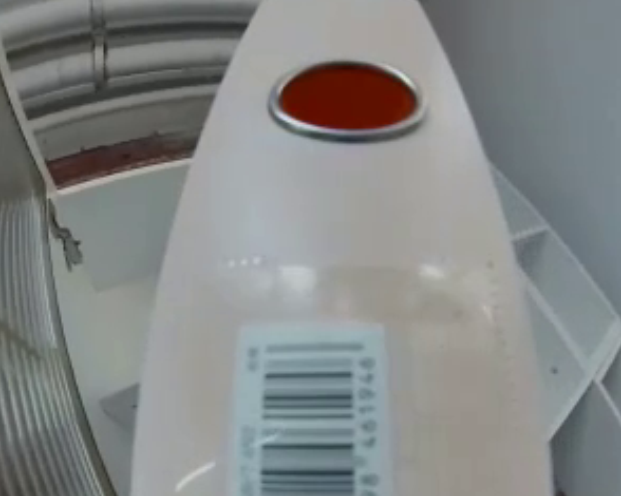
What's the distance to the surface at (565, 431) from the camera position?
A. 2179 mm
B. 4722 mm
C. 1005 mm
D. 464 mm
D.
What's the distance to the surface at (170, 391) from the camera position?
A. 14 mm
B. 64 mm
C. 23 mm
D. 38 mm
B.
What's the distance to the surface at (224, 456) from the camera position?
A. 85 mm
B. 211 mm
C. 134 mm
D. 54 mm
D.
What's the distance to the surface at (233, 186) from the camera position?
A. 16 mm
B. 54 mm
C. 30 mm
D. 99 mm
D.
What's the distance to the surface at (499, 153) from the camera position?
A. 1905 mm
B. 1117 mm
B.
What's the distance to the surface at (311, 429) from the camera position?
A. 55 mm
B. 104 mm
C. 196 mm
A.
